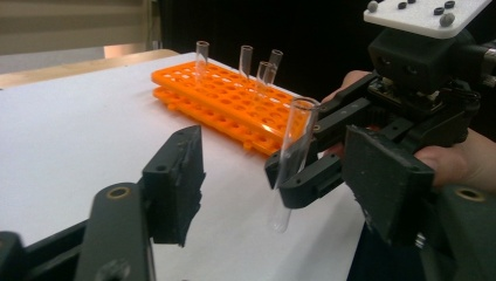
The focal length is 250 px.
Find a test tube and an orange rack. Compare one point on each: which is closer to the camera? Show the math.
Test tube: at (303, 108), depth ≈ 14.0 cm
Orange rack: at (219, 100), depth ≈ 35.1 cm
Compare the depths: 14.0 < 35.1
Closer to the camera: test tube
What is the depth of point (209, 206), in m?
0.258
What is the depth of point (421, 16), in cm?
13.2
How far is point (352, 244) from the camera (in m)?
0.251
